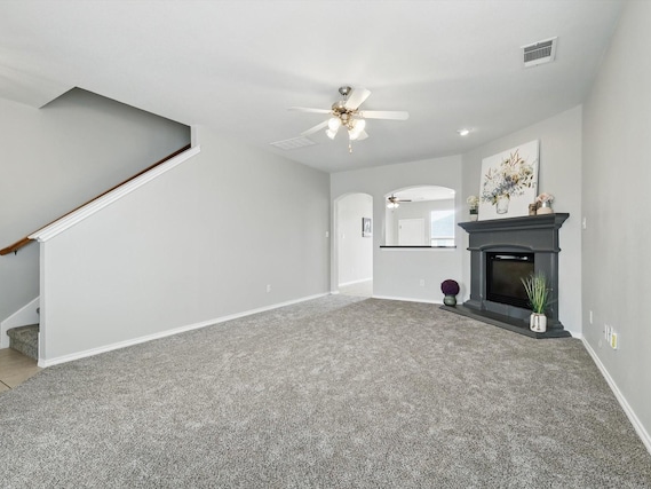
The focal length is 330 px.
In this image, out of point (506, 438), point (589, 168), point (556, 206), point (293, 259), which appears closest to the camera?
point (506, 438)

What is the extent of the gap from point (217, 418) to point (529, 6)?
3243 mm

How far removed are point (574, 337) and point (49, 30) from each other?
18.4ft

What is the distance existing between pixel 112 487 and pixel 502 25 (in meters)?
3.50

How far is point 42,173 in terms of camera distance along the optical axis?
3.56 metres

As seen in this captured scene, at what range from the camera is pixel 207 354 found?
3144 mm

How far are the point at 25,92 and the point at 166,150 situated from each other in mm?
1805

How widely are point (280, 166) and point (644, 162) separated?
15.0 ft

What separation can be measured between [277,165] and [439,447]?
15.4 feet

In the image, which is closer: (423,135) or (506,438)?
(506,438)

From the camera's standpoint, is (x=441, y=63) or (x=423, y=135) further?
(x=423, y=135)

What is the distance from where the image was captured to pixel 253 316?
478 centimetres

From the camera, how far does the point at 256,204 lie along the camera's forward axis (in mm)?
5093

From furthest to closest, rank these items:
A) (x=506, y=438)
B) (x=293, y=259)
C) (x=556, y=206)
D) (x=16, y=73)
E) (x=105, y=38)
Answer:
(x=293, y=259)
(x=556, y=206)
(x=16, y=73)
(x=105, y=38)
(x=506, y=438)

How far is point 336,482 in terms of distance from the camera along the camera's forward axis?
147cm

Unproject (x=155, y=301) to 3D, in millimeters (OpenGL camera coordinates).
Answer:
(-1979, -661, -3707)

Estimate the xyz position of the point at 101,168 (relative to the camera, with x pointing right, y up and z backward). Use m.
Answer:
(-2.86, 0.96, -4.05)

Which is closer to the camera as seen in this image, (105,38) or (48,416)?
(48,416)

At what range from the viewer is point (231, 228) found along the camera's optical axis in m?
4.67

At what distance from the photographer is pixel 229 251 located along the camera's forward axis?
4628mm

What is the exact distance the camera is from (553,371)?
2801 millimetres

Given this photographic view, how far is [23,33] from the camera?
2259 mm

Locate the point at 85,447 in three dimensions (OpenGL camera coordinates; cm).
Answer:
(-127, -107, -167)
